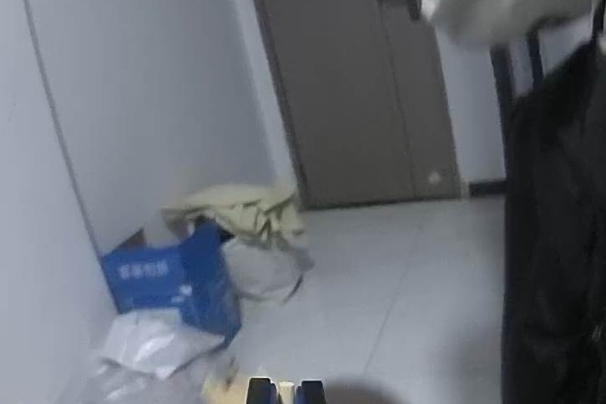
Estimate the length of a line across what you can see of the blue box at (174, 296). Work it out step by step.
Physical size ≈ 32.2 cm
Endpoints: (130, 311), (229, 278)
Size in the image = √((229 − 130)² + (311 − 278)²) = 104 px
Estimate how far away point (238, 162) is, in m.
2.33
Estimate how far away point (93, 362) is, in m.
1.41
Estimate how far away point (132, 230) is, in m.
1.64
